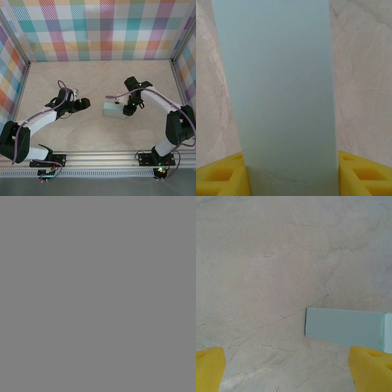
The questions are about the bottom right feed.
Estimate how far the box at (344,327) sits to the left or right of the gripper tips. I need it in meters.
Close to 0.068 m to the right.
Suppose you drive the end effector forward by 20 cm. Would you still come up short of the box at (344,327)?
no
